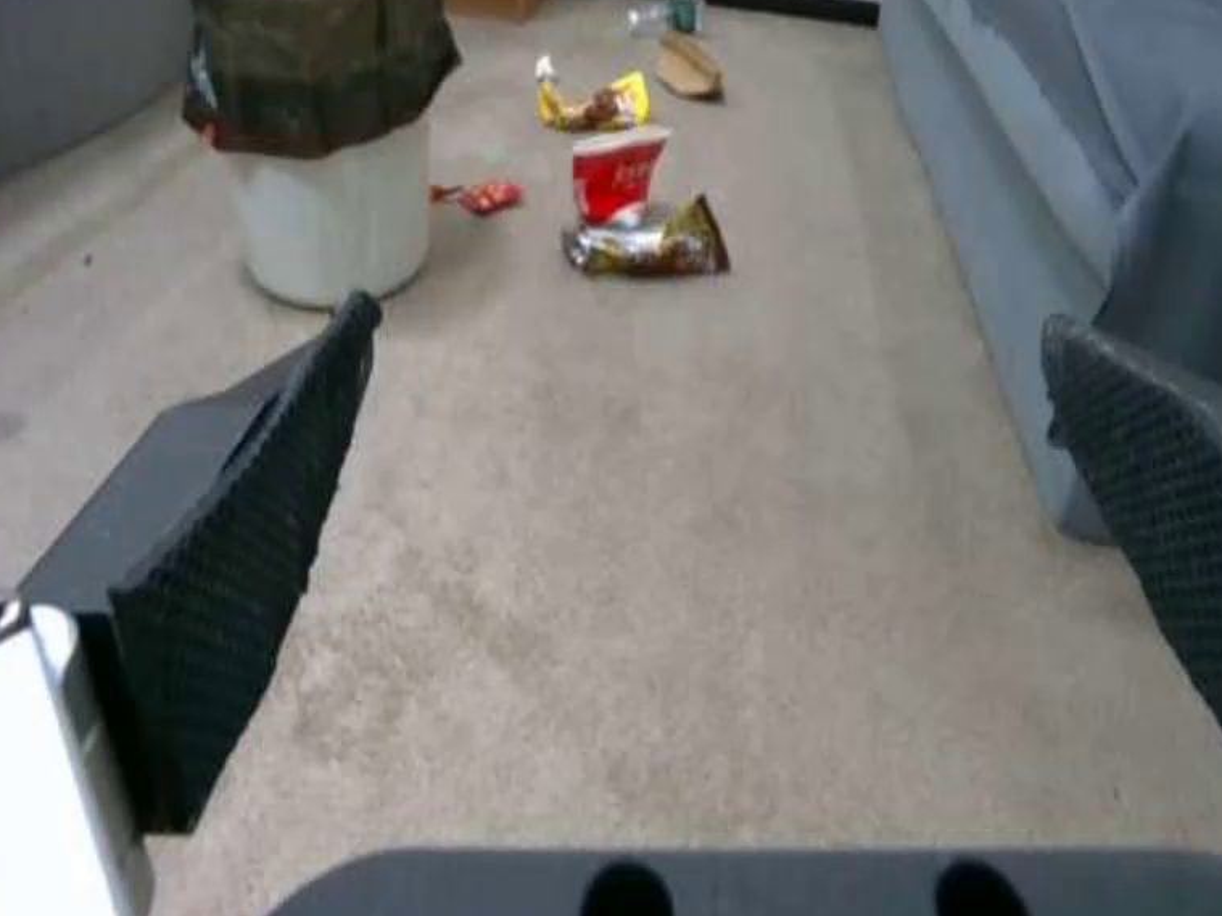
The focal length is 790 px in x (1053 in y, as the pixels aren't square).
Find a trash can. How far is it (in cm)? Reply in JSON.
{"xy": [326, 52], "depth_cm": 72.3}
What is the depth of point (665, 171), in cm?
118.2
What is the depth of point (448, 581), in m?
0.58
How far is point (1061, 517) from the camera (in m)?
0.65
